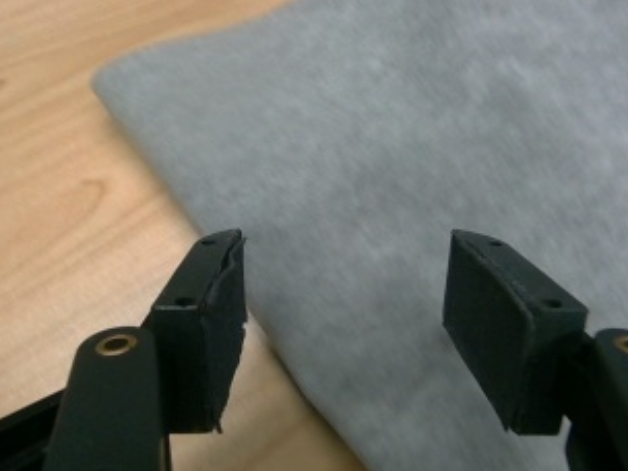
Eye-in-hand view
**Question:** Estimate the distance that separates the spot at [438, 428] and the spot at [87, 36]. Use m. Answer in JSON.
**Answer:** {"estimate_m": 0.181}

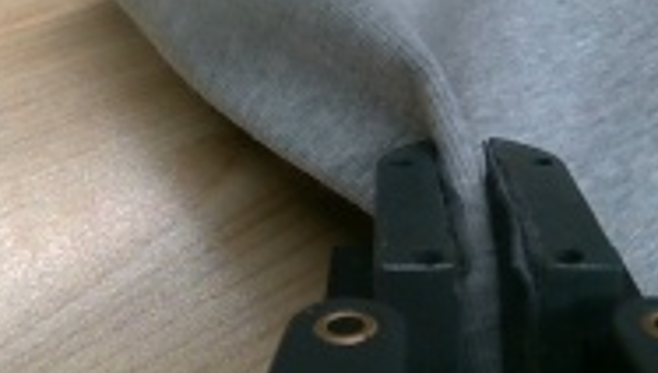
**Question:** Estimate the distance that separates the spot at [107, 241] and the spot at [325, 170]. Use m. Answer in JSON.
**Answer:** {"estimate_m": 0.048}

